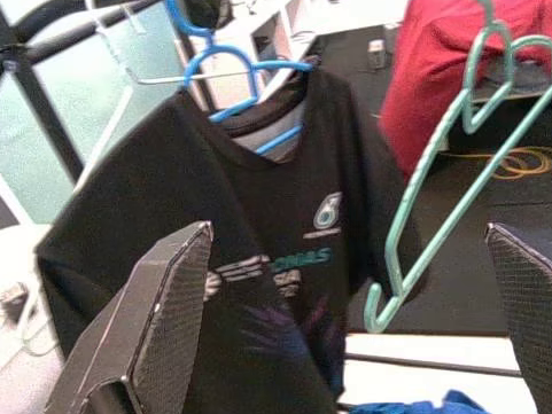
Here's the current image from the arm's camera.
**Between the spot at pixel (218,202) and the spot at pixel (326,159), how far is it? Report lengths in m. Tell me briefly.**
Best guess: 0.143 metres.

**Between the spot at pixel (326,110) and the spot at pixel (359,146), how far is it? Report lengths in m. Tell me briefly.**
Best guess: 0.060 metres.

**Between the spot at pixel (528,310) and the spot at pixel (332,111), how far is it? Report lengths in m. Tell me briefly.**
Best guess: 0.400 metres.

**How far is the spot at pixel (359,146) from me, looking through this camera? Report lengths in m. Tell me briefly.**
Approximately 0.502 metres.

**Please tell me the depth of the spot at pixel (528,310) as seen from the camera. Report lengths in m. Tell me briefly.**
Close to 0.093 metres.

